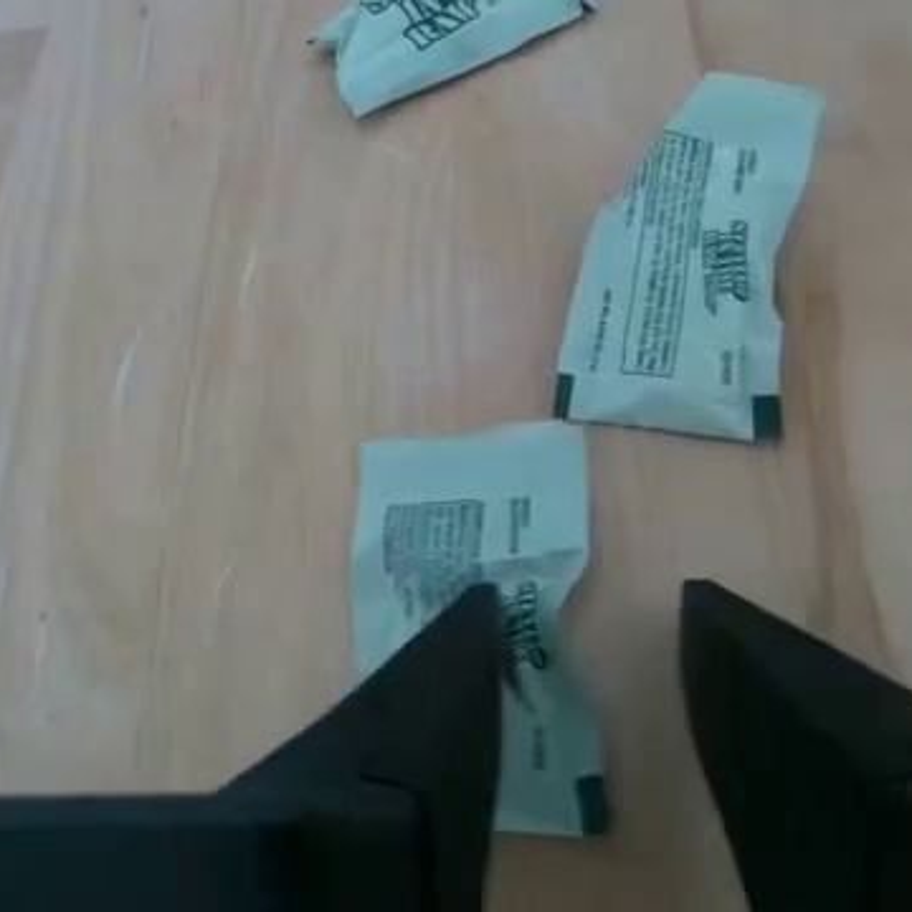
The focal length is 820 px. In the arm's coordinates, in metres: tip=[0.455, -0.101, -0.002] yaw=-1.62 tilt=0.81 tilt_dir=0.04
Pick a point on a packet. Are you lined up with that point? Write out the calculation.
Packet: pixel (528, 665)
Spot straight below the gripper: (584, 613)
Offset right in the picture: about -0.008 m
Offset up in the picture: about -0.006 m
Picture right, in the arm's axes = (cos(yaw), sin(yaw)) = (cos(-1.62), sin(-1.62)) = (-0.049, -0.999)
Picture up, in the arm's axes = (-sin(yaw), cos(yaw)) = (0.999, -0.049)
Move = offset right * picture right + offset up * picture up = -0.008 * (-0.049, -0.999) + (-0.006) * (0.999, -0.049) = (-0.006, 0.008) m
Goal = tip + move = (0.455, -0.101) + (-0.006, 0.008) = (0.449, -0.093) m
Length of the move = sqrt((-0.006)^2 + 0.008^2) = 0.010 m
Lined up (within 0.02 m)? 0.010 < 0.02, so yes
